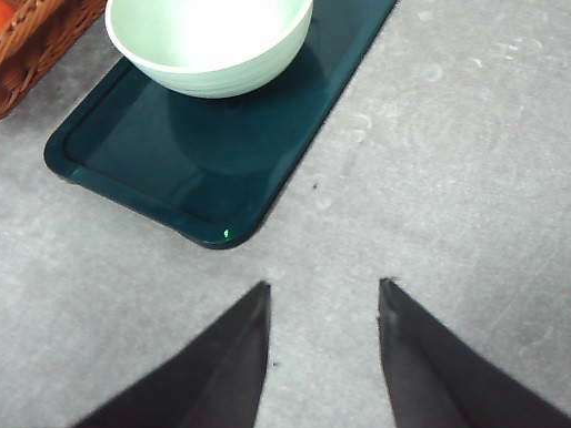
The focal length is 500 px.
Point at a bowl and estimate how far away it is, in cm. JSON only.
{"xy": [208, 13], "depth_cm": 36.7}
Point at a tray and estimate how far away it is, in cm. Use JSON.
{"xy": [203, 166], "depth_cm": 32.2}
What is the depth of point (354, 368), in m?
0.255
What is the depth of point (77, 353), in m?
0.273
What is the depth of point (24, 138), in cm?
35.5
